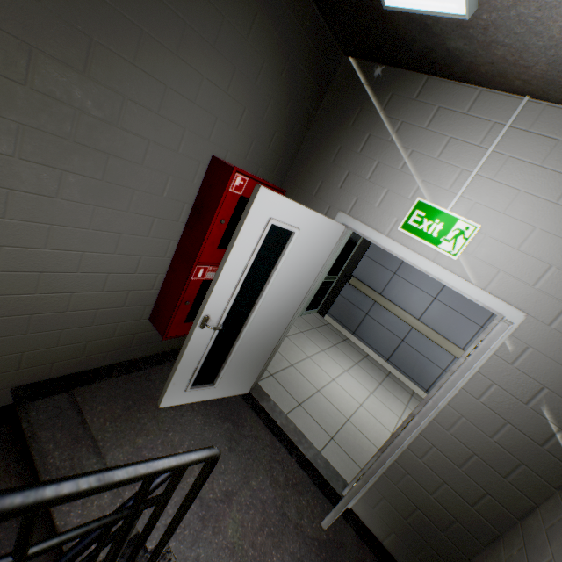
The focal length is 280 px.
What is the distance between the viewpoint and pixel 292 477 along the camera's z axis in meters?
2.51

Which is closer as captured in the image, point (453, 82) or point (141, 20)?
point (141, 20)

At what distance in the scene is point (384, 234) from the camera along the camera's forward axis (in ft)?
7.68

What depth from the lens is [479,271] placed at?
77.9 inches

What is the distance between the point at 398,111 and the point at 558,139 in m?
1.06

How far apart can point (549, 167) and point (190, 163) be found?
2.38m

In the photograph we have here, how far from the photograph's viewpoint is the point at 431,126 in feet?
7.03

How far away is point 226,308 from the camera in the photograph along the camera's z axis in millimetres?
2232

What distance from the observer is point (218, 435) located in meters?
2.51

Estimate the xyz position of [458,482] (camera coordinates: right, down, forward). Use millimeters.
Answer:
(1303, 1476, 2059)

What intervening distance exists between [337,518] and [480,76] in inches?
138

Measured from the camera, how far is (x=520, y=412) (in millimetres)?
1862

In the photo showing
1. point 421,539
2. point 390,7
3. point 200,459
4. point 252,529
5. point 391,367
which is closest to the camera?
point 200,459

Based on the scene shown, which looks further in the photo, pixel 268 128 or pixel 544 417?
pixel 268 128

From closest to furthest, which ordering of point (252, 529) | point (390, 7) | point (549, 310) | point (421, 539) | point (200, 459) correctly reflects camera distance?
point (200, 459) → point (390, 7) → point (549, 310) → point (252, 529) → point (421, 539)

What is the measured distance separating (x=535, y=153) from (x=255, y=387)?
319 cm

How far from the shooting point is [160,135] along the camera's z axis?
181cm

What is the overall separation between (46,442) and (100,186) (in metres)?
1.73

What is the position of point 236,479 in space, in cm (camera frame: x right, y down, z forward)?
(-36, 159, 226)

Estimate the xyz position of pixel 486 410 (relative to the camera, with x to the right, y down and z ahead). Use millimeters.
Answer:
(1434, 906, 1966)

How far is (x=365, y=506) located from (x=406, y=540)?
35 centimetres

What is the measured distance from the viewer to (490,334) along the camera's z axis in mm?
1636

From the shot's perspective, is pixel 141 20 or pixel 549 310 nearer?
pixel 141 20
